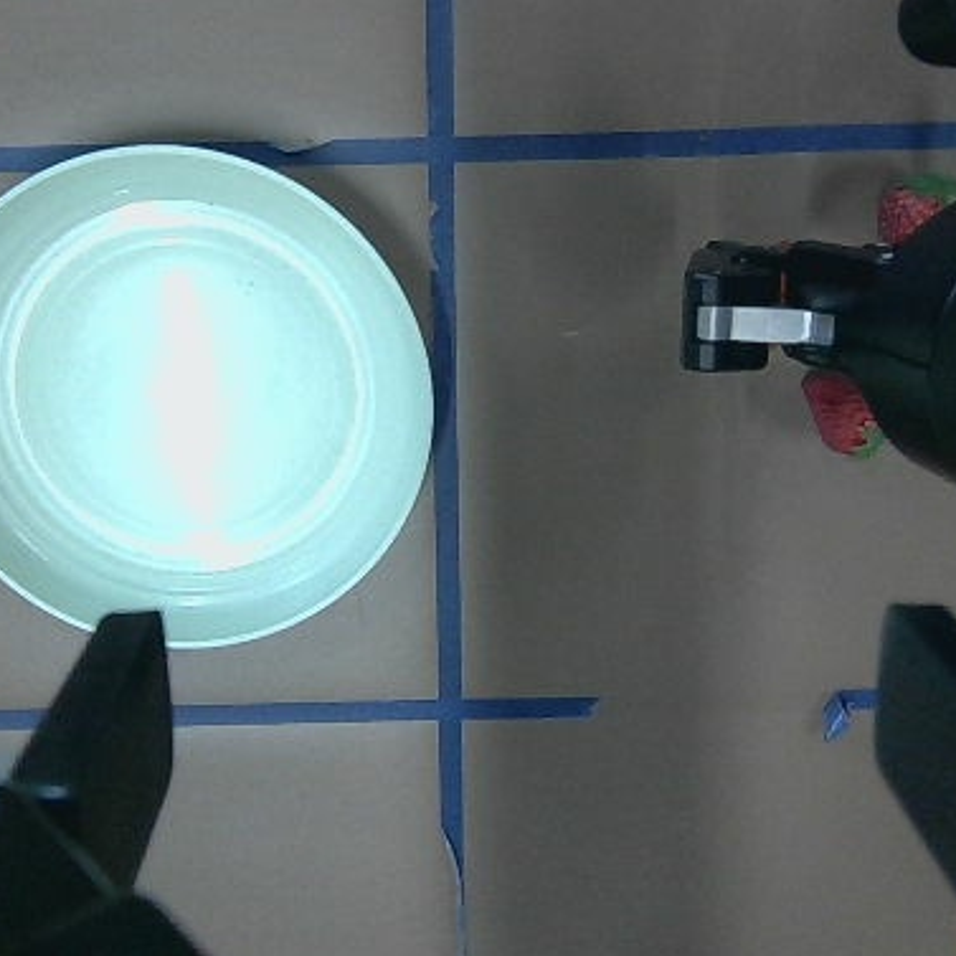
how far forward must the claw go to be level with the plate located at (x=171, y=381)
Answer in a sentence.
Only counting the approach direction, the plate located at (x=171, y=381) is forward of the fingertip plane by 0.301 meters.
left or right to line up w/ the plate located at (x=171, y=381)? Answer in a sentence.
The lateral correction needed for the plate located at (x=171, y=381) is to the left.
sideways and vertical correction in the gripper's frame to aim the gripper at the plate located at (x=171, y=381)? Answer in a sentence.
The alignment correction needed for the plate located at (x=171, y=381) in gripper coordinates is 0.122 meters to the left and 0.035 meters down.
